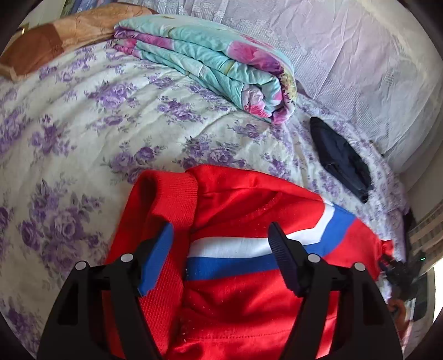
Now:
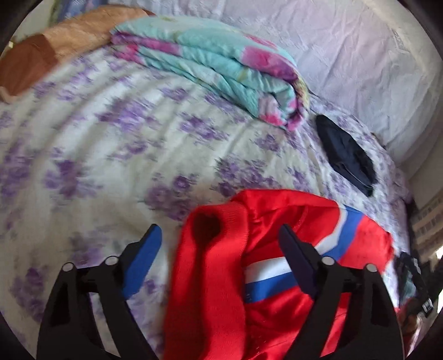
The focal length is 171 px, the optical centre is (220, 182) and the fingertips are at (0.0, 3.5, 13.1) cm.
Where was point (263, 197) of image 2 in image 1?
[223, 174]
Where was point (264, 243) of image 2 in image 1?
[218, 220]
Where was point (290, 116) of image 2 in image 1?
[276, 109]
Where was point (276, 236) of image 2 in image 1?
[234, 215]
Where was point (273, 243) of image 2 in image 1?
[228, 222]
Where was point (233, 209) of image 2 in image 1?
[180, 178]
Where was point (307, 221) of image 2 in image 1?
[277, 207]
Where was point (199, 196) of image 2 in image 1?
[160, 166]
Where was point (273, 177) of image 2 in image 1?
[246, 160]
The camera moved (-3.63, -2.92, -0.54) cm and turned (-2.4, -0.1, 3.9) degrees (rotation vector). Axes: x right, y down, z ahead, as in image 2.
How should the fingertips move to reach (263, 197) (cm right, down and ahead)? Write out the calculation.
In image 1: (223, 174)
Lens distortion: small
Without the rotation = (223, 174) rotated by (2.4, 0.1, -3.9) degrees = (223, 167)
Parallax in x = 223 − 263 = -40 px
Pixels from centre = 223 − 220 = 3 px
Depth = (focal length × move right − pixels from centre × move ahead) / parallax = (171 × (-3.63) − 3 × (-0.54)) / (-40) = (-620.73 − (-1.62)) / (-40) = -619.11 / (-40) = 15.5 cm
Right of the camera ≈ 4.0 cm
Down from the camera ≈ 1.5 cm
From the fingertips = (right, down, depth) − fingertips = (4.0, 1.5, 15.5) − (0.0, 3.5, 13.1) = (4.0, -2.0, 2.4) cm
Is that point where the fingertips would close? no
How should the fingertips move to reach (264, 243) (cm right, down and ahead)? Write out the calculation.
In image 1: (218, 220)
Lens distortion: too large to triangulate
Estimated depth ≈ 13.6 cm
Right of the camera ≈ 3.8 cm
Down from the camera ≈ 5.2 cm
From the fingertips = (right, down, depth) − fingertips = (3.8, 5.2, 13.6) − (0.0, 3.5, 13.1) = (3.8, 1.7, 0.5) cm
Is that point where the fingertips would close? maybe
